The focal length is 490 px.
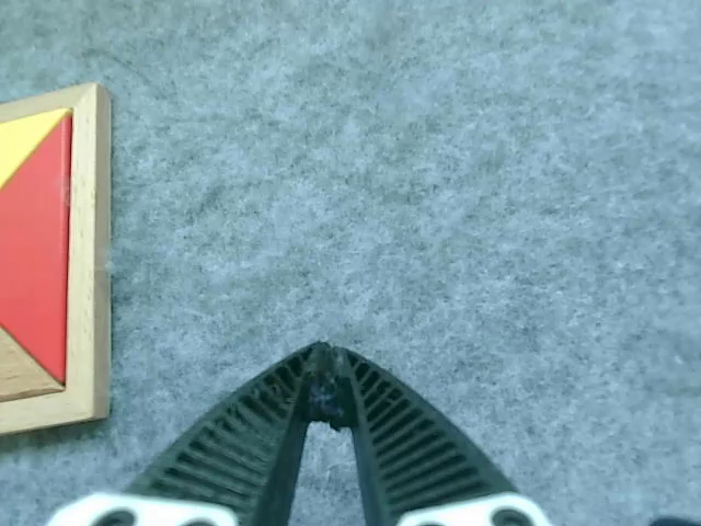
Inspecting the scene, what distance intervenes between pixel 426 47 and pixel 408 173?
0.05 metres

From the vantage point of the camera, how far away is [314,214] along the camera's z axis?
0.528ft

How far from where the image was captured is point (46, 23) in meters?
0.20

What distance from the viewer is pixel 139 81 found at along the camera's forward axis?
0.19m

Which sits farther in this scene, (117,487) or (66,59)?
(66,59)

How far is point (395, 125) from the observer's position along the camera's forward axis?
16.5cm

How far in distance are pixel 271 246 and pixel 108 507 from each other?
9.6 cm

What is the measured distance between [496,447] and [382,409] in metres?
0.05

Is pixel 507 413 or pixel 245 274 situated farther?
pixel 245 274

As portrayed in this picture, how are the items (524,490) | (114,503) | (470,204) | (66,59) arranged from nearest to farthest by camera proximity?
(114,503) < (524,490) < (470,204) < (66,59)

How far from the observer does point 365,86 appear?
6.75 inches

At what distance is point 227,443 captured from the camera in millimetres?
89

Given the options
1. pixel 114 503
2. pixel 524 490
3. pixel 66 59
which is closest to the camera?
pixel 114 503

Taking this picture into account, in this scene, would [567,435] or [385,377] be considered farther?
[567,435]

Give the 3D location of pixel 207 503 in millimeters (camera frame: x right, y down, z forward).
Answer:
(-24, 38, 78)

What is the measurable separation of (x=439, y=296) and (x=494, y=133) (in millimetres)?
56

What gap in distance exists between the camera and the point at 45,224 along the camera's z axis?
16.6cm

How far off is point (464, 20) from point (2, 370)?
0.19 metres

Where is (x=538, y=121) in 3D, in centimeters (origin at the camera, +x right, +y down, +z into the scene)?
(5.6, -4.5, 15.7)

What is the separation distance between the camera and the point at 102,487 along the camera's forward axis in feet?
0.49

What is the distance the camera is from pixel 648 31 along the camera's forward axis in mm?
159

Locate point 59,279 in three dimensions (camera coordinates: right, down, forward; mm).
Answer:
(-97, 5, 160)
